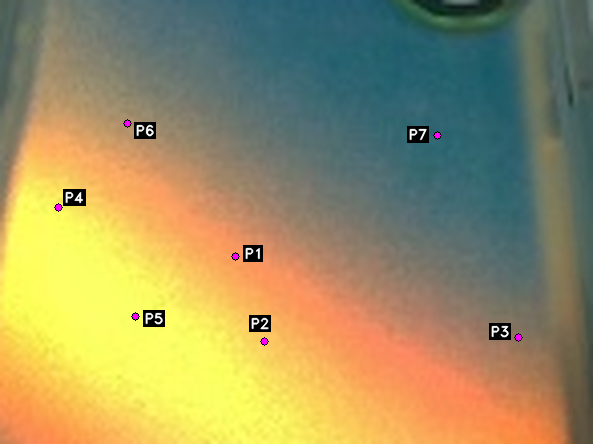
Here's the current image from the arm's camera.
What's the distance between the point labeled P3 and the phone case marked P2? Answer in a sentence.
That's roughly 2.9cm.
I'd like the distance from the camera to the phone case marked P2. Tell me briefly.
Depth: 9.9cm.
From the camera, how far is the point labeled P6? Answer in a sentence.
It's roughly 11.1cm from the lens.
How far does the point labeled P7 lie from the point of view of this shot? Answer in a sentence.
It's roughly 11.4cm from the lens.
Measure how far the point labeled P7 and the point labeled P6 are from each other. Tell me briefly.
Close to 3.9cm.
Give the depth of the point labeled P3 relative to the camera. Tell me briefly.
Approximately 10.3cm.
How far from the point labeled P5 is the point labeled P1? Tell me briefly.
~1.4cm
